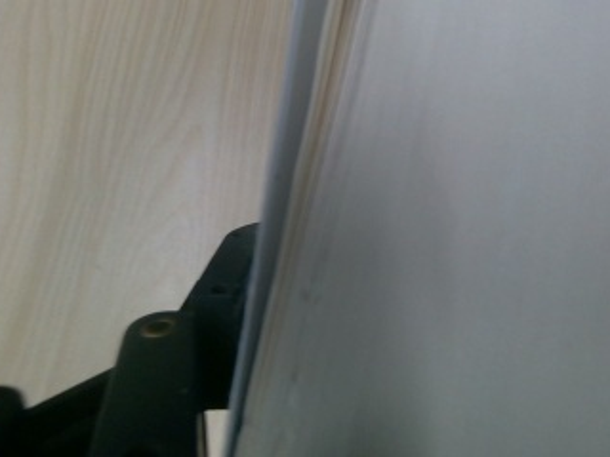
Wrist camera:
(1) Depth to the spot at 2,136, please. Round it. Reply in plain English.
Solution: The spot at 2,136 has a depth from the camera of 28 centimeters.
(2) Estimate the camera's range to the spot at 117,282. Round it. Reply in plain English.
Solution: The spot at 117,282 lies at roughly 26 centimeters from the camera.
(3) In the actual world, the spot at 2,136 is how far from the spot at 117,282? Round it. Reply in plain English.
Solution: The distance separating the spot at 2,136 and the spot at 117,282 is roughly 13 centimeters.
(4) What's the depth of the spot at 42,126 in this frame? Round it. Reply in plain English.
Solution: The depth of the spot at 42,126 is 28 centimeters.
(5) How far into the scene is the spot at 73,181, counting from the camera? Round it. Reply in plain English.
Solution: Along the camera's viewing axis, the spot at 73,181 is 27 centimeters out.
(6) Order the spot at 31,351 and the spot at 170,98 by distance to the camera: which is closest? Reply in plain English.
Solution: Of the spot at 31,351 and the spot at 170,98, nearest the camera position is the spot at 31,351.
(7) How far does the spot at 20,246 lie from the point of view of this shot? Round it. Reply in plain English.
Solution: The spot at 20,246 is at a depth of 26 centimeters.
